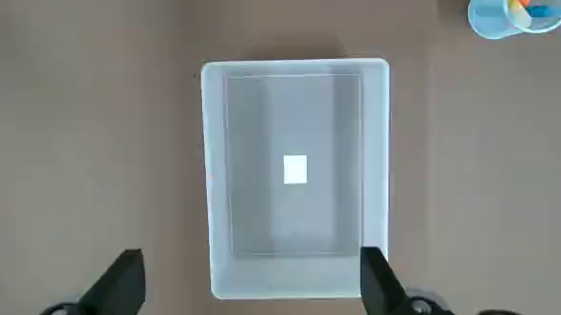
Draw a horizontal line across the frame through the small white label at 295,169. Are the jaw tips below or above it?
below
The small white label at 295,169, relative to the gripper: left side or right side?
right
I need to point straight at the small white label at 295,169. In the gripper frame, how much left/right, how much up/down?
3.8 centimetres right; 6.9 centimetres down
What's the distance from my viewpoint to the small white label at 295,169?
around 57.6 centimetres
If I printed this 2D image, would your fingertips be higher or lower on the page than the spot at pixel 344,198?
lower
